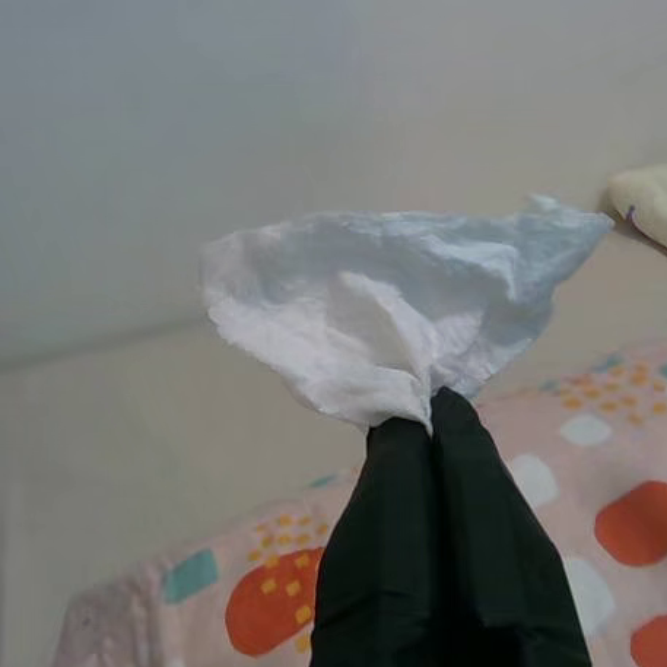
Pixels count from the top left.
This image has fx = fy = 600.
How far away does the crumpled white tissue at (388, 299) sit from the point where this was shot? 4.5 inches.
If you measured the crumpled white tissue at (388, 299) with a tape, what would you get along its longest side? 2.6 inches.
